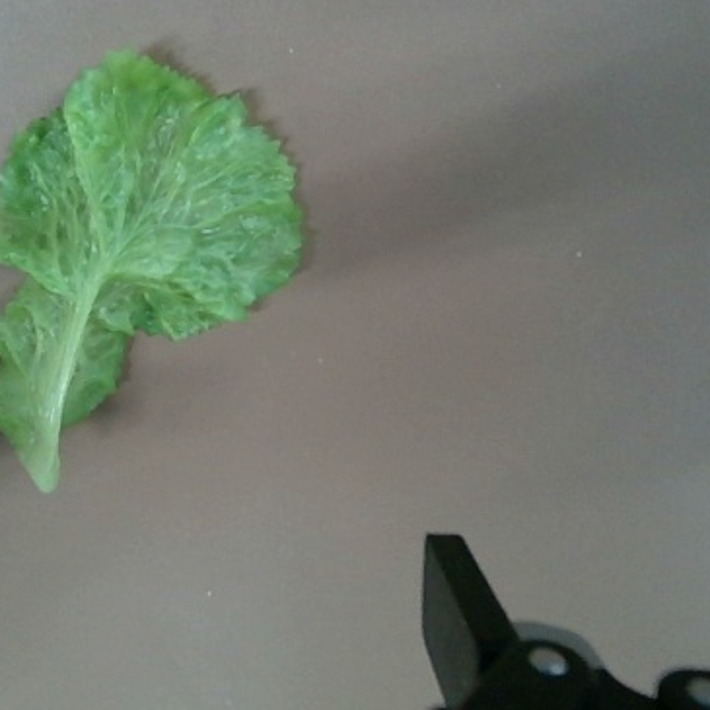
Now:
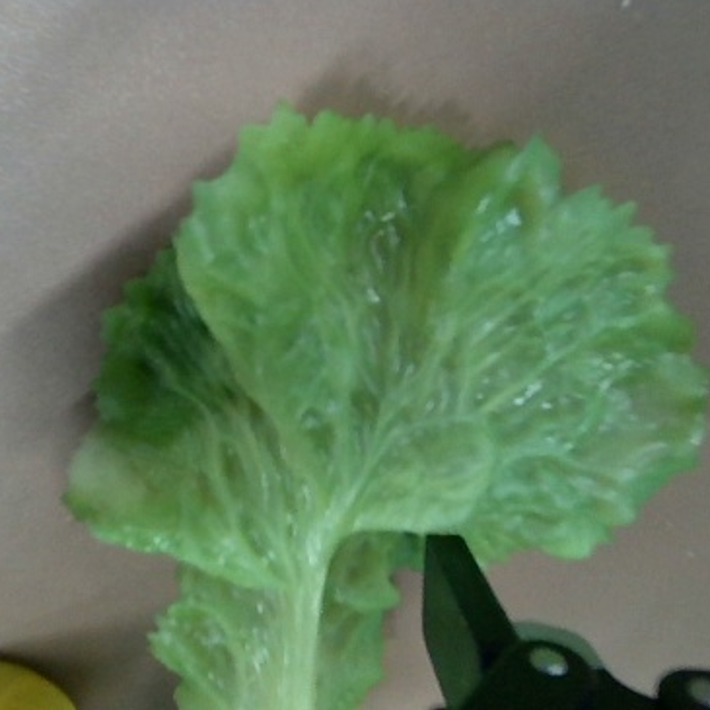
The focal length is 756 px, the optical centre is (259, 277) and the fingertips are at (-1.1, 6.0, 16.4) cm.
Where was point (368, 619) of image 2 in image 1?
[116, 346]
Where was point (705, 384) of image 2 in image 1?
[301, 243]
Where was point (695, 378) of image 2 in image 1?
[297, 240]
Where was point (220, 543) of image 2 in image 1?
[46, 265]
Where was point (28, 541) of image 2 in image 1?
out of view
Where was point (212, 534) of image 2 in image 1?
[43, 260]
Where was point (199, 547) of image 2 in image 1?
[34, 265]
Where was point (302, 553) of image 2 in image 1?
[86, 281]
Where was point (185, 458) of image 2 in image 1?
[37, 225]
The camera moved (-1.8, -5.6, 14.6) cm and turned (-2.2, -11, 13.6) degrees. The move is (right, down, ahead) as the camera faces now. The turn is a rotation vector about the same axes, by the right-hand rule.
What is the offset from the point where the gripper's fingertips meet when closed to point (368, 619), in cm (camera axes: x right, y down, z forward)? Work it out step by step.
Same point in image 1: (116, 346)
Lens distortion: small
Without the rotation = (116, 346) rotated by (2.2, 11, -13.6) degrees = (278, 330)
Parallax in y = 330 - 619 = -289 px
Pixels from centre = 330 - 277 = 53 px
Depth = (focal length * move down - pixels from centre * move ahead) / parallax = (756 * (-5.6) - 53 * 14.6) / (-289) = (-4233.6 - 773.8) / (-289) = -5007.4 / (-289) = 17.3 cm
Right of the camera = (x - centre x) * depth / focal length = (368 - 259) * 17.3 / 756 = 2.5 cm
Down from the camera = (y - centre y) * depth / focal length = (619 - 277) * 17.3 / 756 = 7.8 cm
From the fingertips = (right, down, depth) - fingertips = (2.5, 7.8, 17.3) - (-1.1, 6.0, 16.4) = (3.6, 1.8, 0.9) cm
Between the fingers? no
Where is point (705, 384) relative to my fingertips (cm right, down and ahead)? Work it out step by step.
Same point in image 1: (301, 243)
Lens distortion: small
Without the rotation = (301, 243) rotated by (2.2, 11, -13.6) degrees = (436, 186)
Parallax in x = 436 - 705 = -269 px
Pixels from centre = 436 - 259 = 177 px
Depth = (focal length * move right - pixels from centre * move ahead) / parallax = (756 * (-1.8) - 177 * 14.6) / (-269) = (-1360.8 - 2584.2) / (-269) = -3945 / (-269) = 14.7 cm
Right of the camera = (x - centre x) * depth / focal length = (705 - 259) * 14.7 / 756 = 8.7 cm
Down from the camera = (y - centre y) * depth / focal length = (384 - 277) * 14.7 / 756 = 2.1 cm
From the fingertips = (right, down, depth) - fingertips = (8.7, 2.1, 14.7) - (-1.1, 6.0, 16.4) = (9.8, -3.9, -1.7) cm
Between the fingers? no
